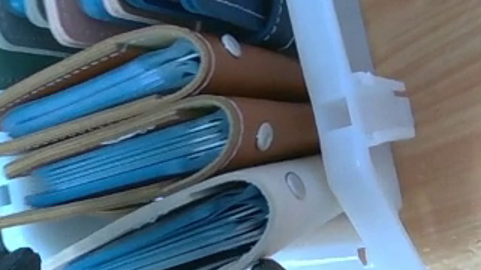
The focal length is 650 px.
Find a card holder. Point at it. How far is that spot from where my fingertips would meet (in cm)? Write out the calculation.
Where the fingertips would meet: pixel (143, 265), depth ≈ 14.9 cm
Card holder: pixel (243, 71), depth ≈ 14.9 cm
Forward = object depth − fingertip depth = 14.9 − 14.9 = 0.0 cm
Right of the fingertips ≈ 2.3 cm
Down from the fingertips ≈ -4.5 cm
Distance = √(forward² + right² + down²) = √(0.0² + 2.3² + (-4.5)²) = 5.1 cm
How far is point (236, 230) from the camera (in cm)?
14.8
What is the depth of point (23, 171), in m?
0.171
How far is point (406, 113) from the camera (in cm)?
19.9
